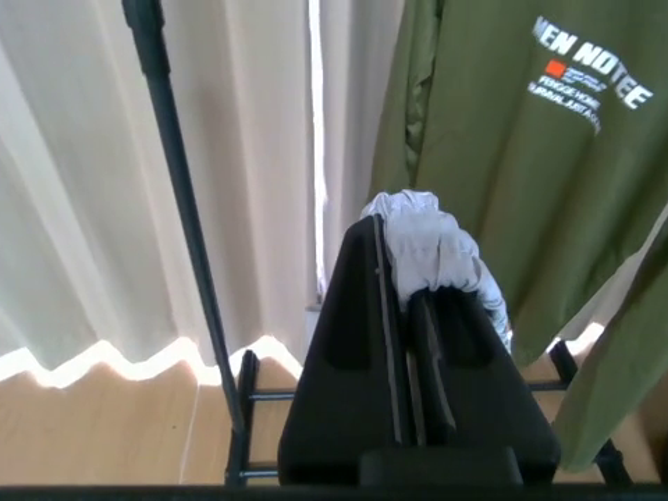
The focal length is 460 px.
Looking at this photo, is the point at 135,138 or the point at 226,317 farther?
the point at 226,317

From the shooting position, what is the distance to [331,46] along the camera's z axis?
0.580m

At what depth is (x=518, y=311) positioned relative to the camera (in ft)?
2.080

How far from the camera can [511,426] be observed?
0.073 m

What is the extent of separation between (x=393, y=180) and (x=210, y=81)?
0.987 feet

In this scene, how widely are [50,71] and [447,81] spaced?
0.506 m

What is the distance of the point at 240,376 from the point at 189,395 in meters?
0.113

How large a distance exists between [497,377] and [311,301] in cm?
83.1

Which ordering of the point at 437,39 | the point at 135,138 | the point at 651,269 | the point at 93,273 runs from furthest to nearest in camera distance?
the point at 93,273 → the point at 135,138 → the point at 437,39 → the point at 651,269

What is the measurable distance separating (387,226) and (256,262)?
0.823m

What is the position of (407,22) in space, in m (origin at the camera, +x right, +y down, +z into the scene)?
(0.090, -0.282, 0.561)

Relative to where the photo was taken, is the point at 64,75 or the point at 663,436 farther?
the point at 663,436

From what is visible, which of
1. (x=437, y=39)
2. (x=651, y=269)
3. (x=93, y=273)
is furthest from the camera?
(x=93, y=273)

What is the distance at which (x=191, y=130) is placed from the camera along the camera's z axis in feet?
2.247

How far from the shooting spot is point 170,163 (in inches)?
19.68

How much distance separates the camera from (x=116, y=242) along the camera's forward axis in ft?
2.670

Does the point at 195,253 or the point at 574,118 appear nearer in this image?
the point at 574,118

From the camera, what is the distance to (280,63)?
1.995ft

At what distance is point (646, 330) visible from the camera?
1.511ft

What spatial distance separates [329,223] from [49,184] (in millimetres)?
435

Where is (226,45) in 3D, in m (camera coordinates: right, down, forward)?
(-0.150, -0.285, 0.640)

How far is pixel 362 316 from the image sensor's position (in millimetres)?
93

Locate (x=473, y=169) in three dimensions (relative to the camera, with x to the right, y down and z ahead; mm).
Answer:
(179, -105, 580)
